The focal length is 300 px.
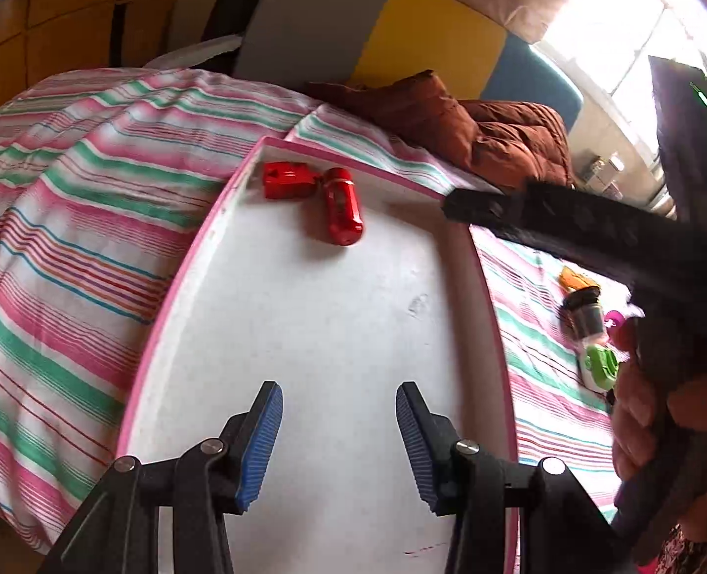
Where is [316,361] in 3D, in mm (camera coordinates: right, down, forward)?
(-20, 40, 158)

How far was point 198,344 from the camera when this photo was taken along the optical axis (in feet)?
0.457

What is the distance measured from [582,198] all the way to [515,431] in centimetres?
13.1

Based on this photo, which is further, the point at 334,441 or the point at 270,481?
the point at 334,441

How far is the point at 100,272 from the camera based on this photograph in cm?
14.2

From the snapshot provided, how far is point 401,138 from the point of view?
39.4 cm

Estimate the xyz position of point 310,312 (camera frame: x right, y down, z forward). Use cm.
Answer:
(-2.5, 1.5, 17.5)

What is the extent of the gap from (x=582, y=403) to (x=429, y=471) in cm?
28.3

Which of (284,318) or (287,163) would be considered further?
(287,163)

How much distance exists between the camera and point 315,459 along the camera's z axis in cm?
12.7

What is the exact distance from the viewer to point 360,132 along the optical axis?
1.173 ft

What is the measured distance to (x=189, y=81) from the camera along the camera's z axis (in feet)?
1.055

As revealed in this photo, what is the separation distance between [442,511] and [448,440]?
23 millimetres

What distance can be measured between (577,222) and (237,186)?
19.6 cm

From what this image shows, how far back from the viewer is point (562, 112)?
2.418 feet

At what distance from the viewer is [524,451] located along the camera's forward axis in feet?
0.557

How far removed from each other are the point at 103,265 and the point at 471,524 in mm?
221

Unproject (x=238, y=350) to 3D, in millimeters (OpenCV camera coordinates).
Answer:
(-59, 32, 146)

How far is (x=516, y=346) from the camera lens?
0.232 metres

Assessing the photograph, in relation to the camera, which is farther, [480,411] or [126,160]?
[126,160]

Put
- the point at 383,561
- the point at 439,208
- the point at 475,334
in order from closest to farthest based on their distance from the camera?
the point at 383,561
the point at 475,334
the point at 439,208

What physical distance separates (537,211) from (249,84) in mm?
454

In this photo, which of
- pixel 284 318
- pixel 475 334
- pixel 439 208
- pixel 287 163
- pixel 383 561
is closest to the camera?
pixel 383 561
